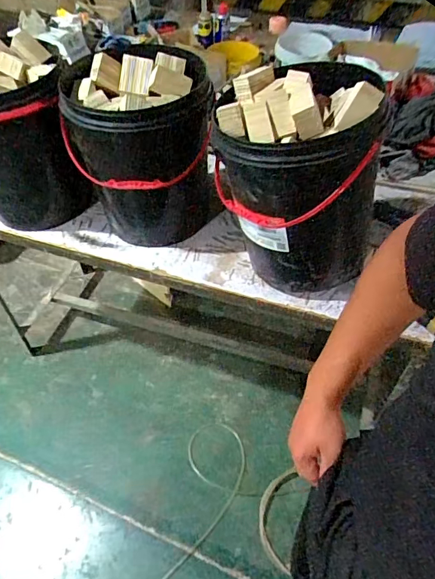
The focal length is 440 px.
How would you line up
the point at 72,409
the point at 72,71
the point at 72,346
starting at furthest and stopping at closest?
the point at 72,346 → the point at 72,409 → the point at 72,71

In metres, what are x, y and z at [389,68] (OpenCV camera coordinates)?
(0.549, -0.708, 1.398)

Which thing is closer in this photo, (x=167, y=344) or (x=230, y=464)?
(x=230, y=464)

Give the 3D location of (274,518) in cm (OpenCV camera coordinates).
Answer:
(18.6, 74.5, 142.2)

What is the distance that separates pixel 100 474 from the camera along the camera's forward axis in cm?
156.4

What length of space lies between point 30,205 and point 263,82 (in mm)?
688

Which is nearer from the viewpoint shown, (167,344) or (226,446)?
(226,446)

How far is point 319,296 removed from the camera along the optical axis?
3.289ft

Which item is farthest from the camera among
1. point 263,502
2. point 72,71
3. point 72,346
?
point 72,346

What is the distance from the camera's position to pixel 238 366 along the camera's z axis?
1812 millimetres

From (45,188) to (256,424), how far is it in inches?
42.73

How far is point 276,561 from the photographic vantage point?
1.358 metres

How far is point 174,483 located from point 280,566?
1.406 feet

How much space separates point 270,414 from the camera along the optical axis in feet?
5.418

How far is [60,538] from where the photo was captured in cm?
145.4

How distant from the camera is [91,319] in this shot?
2.023 m

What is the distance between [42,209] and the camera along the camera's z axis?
118.5 centimetres

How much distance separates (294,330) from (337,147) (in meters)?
1.118

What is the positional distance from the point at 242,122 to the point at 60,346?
1.563 m

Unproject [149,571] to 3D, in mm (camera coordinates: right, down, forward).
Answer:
(-213, 886, 1372)

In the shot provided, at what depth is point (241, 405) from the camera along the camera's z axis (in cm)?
167.9

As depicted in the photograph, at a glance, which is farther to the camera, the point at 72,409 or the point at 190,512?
the point at 72,409

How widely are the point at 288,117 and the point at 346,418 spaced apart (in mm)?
486
